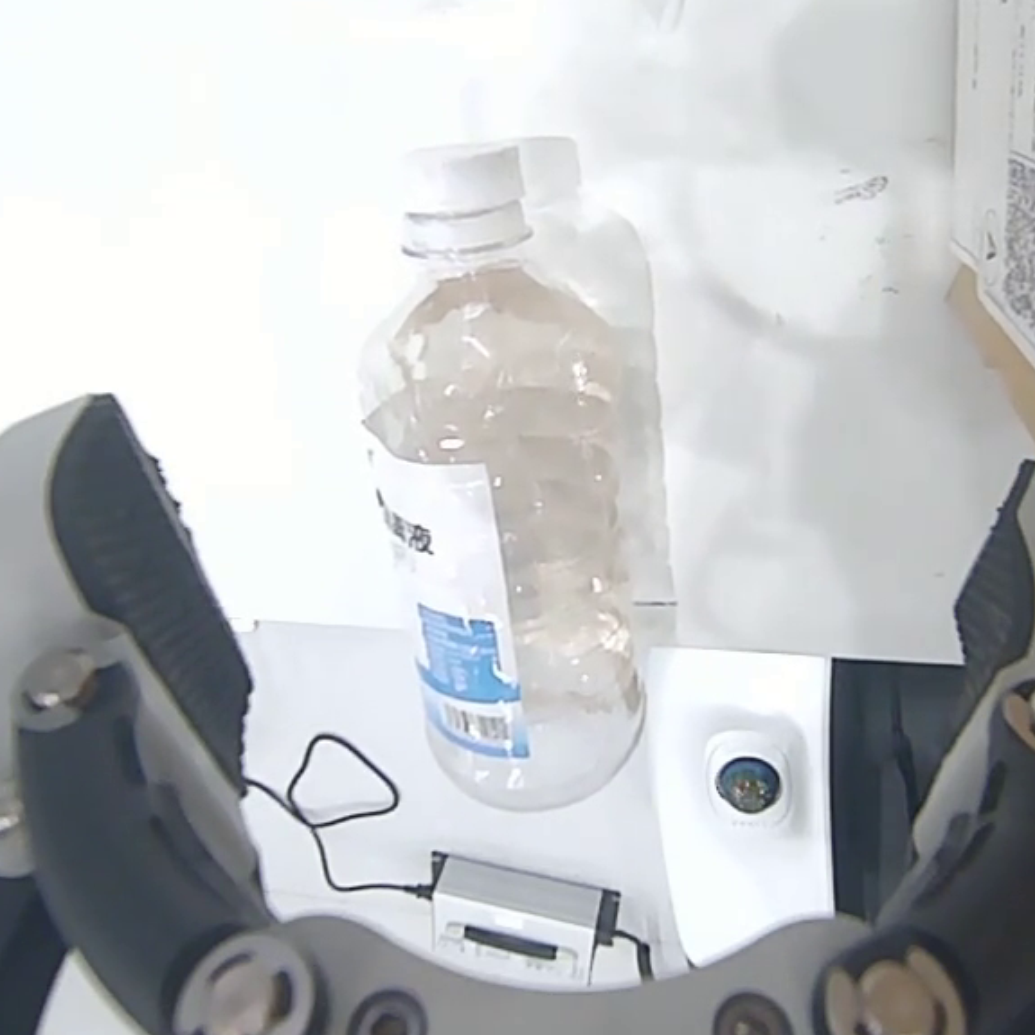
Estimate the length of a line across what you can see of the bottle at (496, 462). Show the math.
Real span ~ 17.6 cm
Edges: (475, 148), (520, 807)
Span in the image = sqrt((520 - 475)**2 + (807 - 148)**2) = 661 px
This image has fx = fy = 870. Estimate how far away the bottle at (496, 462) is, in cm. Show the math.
Depth = focal length * real span / span in the image = 870 * 17.6 / 661 = 23.2 cm
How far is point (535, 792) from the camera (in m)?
0.240
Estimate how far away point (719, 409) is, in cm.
25.1
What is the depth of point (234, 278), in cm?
26.4
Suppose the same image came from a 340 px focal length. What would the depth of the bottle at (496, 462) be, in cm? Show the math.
Depth = focal length * real span / span in the image = 340 * 17.6 / 661 = 9.1 cm
